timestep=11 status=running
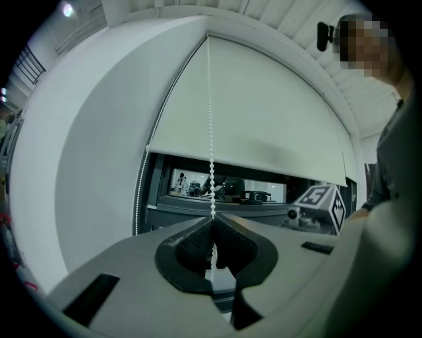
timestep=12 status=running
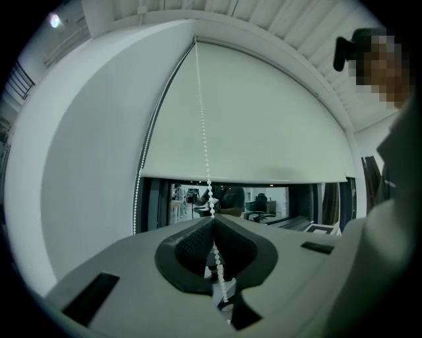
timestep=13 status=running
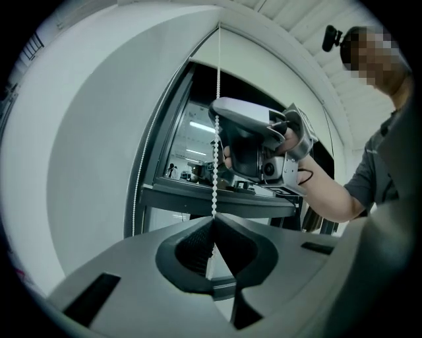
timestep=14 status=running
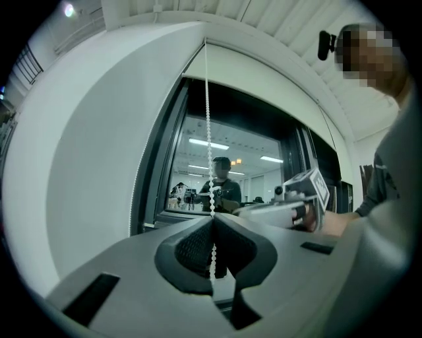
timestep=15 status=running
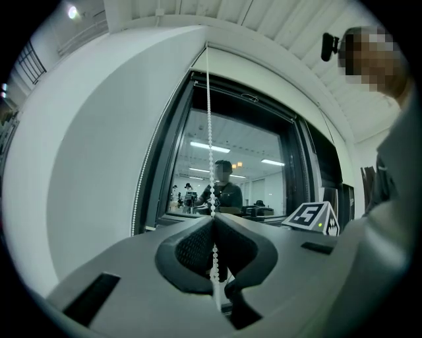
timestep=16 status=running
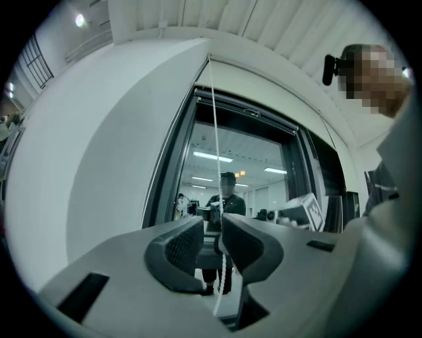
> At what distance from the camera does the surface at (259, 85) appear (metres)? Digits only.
0.626
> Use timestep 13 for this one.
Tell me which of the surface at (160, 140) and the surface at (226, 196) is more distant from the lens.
surface at (226, 196)
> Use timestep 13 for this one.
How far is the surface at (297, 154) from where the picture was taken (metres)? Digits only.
0.113
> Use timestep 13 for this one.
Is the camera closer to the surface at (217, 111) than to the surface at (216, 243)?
No.
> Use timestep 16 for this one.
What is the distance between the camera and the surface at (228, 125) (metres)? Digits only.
0.638
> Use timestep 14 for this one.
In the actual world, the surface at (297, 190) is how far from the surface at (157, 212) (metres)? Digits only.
0.393
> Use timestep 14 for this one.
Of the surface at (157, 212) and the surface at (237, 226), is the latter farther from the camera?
No.
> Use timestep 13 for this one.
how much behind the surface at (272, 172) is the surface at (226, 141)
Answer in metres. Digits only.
0.032
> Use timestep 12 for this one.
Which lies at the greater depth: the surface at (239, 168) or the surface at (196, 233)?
surface at (239, 168)
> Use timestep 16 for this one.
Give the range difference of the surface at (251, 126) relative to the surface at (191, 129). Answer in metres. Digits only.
0.133
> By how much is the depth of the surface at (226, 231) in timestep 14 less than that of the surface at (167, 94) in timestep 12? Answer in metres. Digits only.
0.212
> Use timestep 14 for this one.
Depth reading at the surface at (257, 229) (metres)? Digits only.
0.066
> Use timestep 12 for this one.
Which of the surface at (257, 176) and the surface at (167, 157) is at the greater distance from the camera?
surface at (257, 176)
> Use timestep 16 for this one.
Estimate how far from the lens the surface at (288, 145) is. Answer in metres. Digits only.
0.675
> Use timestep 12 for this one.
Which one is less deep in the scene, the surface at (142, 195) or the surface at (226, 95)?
surface at (142, 195)
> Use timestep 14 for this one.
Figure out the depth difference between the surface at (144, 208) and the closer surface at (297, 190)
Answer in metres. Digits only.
0.120
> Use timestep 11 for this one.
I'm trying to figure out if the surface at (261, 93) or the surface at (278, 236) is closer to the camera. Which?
surface at (278, 236)
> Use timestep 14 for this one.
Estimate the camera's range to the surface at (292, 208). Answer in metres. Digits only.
0.111
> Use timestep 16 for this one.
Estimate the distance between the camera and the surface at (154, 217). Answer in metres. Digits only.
0.285
